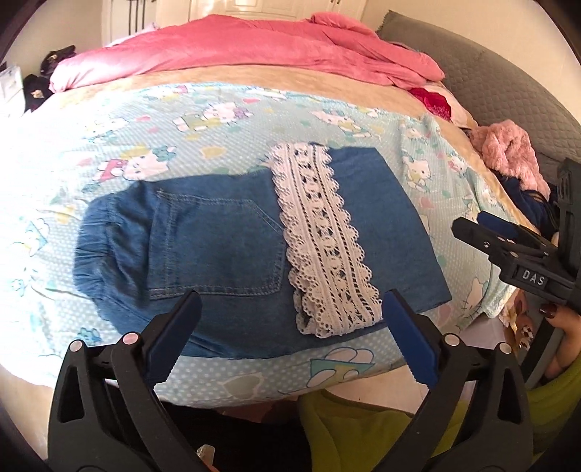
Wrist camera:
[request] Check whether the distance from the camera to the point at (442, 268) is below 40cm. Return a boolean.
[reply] True
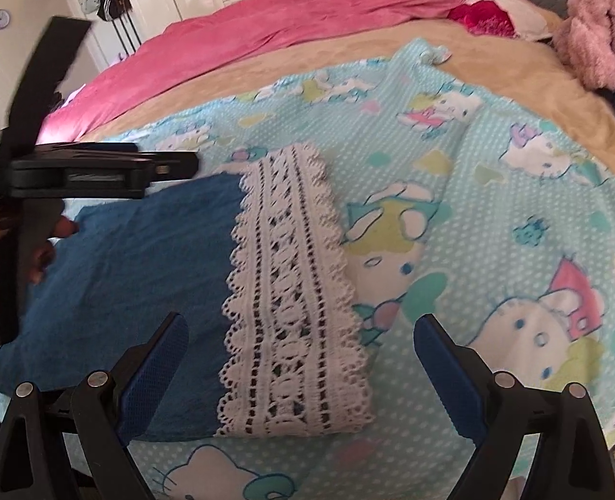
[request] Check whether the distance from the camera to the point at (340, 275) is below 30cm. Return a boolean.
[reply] True
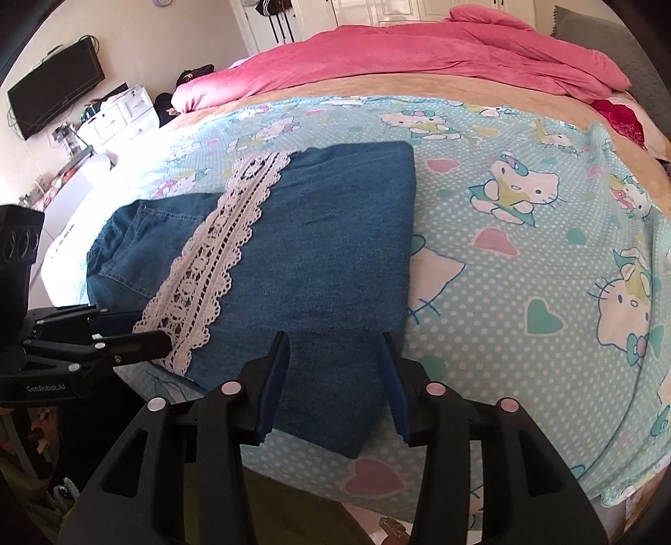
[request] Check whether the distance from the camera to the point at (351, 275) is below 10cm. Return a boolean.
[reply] False
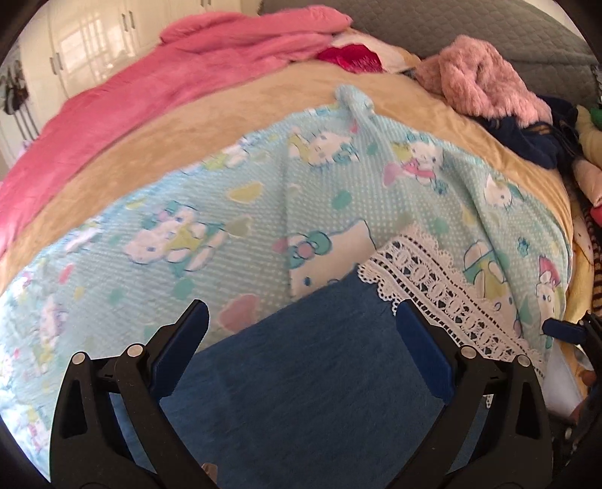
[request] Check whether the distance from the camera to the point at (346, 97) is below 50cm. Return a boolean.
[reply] True
